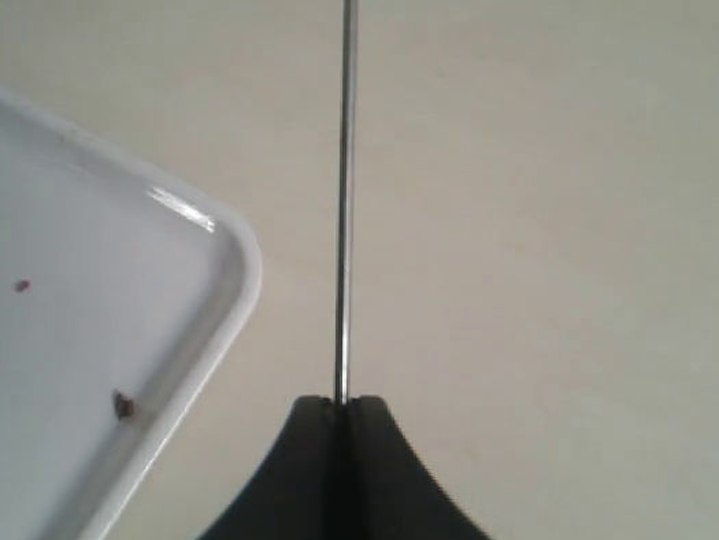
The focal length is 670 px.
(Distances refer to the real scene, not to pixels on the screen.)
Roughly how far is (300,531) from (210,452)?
0.15 metres

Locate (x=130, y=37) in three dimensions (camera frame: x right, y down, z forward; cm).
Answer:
(-9.6, -9.7, 28.0)

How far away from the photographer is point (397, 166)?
0.26m

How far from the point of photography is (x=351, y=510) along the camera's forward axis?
0.10 meters

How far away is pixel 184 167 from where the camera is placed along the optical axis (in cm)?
25.7

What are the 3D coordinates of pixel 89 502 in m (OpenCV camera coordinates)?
(-0.083, 0.072, 0.208)

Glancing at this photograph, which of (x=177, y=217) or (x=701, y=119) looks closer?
(x=177, y=217)

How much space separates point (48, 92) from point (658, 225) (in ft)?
0.79

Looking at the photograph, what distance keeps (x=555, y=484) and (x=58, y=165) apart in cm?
20.8

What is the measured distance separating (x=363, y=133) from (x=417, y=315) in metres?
0.08

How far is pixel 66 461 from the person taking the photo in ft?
0.70

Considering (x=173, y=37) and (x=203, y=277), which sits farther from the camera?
(x=173, y=37)

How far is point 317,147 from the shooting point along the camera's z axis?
0.26m

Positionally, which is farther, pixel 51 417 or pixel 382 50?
pixel 382 50

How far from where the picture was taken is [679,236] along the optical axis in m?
0.25

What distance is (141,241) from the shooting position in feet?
0.79

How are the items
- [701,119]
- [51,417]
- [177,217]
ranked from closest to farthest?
[51,417] < [177,217] < [701,119]

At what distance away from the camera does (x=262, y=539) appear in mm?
74

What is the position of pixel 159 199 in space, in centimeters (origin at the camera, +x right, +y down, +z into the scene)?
(-7.3, -2.6, 24.5)

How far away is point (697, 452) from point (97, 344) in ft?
0.66

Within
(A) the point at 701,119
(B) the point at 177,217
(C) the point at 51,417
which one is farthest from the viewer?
(A) the point at 701,119

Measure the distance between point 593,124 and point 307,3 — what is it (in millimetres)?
129

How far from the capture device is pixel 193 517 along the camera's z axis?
212 millimetres
